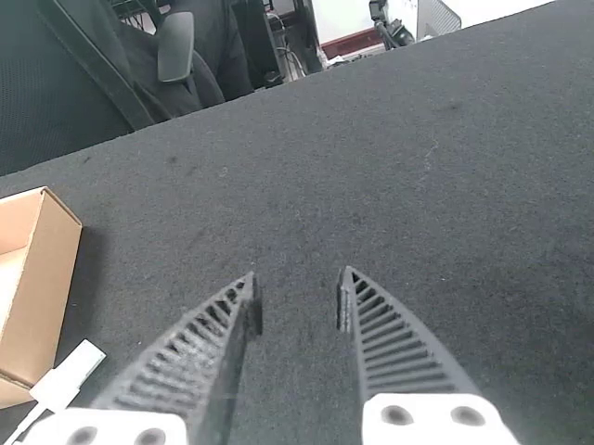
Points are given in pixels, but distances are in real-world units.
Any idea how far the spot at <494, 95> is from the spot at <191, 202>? 9.8 inches
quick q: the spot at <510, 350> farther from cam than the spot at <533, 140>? No
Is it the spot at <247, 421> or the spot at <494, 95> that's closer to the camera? The spot at <247, 421>
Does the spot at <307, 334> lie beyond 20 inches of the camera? No
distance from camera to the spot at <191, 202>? 13.2 inches
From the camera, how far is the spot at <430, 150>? 12.1 inches
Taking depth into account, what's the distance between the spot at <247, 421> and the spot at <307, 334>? 2.2 inches
